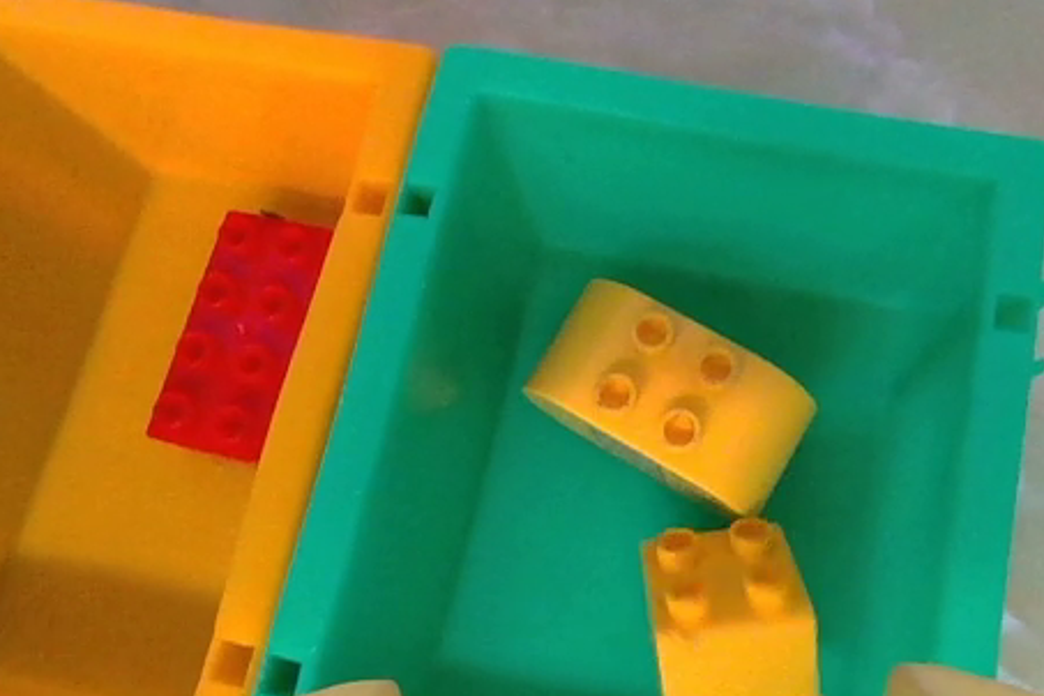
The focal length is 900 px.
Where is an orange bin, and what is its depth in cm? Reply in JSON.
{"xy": [21, 503], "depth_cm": 23.8}
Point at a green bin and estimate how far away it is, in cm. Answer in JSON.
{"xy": [943, 503], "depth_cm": 16.0}
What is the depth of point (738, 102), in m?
0.17
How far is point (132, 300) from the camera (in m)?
0.26
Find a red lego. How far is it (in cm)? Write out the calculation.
Location: (236, 330)
Edges: (200, 449), (278, 216)
Apparent span = sqrt((278 - 200)^2 + (449 - 216)^2) = 246 px
Actual span ≈ 6.3 cm
Depth = focal length * actual span / apparent span = 900 * 6.3 / 246 = 23.0 cm
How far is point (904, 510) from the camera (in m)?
0.19
